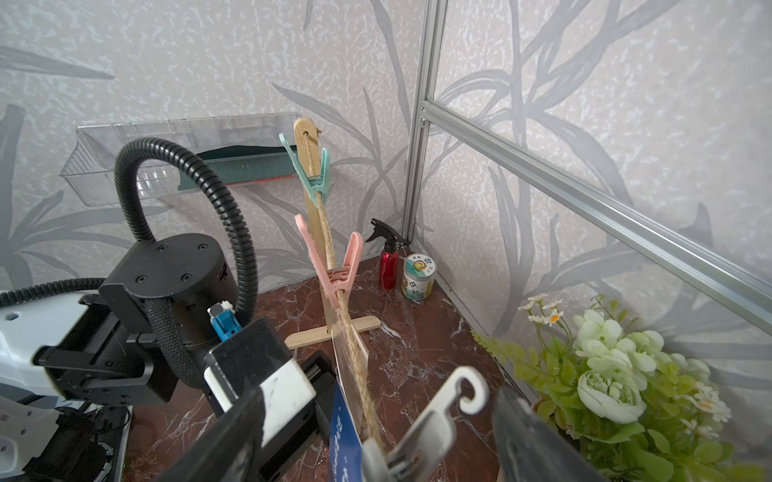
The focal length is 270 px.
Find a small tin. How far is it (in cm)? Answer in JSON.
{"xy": [419, 270], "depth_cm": 67.7}
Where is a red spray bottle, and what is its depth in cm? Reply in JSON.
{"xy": [390, 256], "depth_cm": 67.9}
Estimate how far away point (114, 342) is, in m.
0.20
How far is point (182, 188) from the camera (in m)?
0.46
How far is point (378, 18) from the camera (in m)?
0.53
